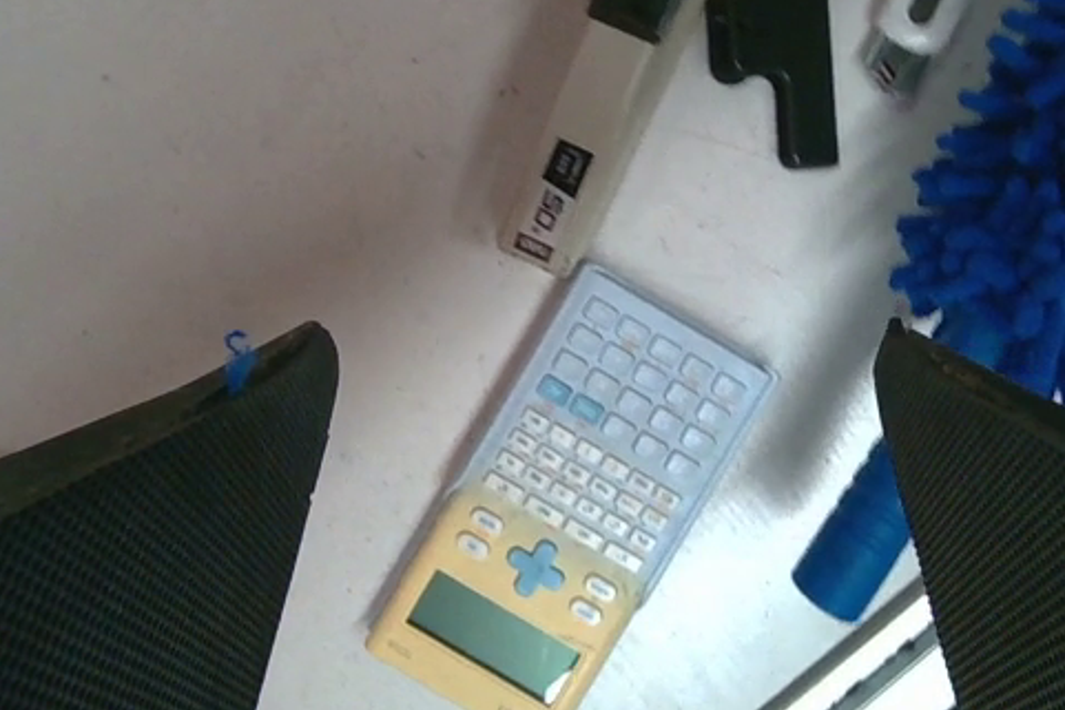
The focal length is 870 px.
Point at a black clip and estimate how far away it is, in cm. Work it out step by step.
Location: (780, 21)
Opposite edges: (706, 34), (828, 26)
Apparent size = √((828 - 706)² + (34 - 26)²) = 122 px
Real size ≈ 4.3 cm
Distance from the camera = focal length × real size / apparent size = 870 × 4.3 / 122 = 30.7 cm
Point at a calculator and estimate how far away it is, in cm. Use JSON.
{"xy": [570, 529], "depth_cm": 30.4}
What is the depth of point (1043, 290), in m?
0.238
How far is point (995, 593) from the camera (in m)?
0.105
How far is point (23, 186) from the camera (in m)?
0.323
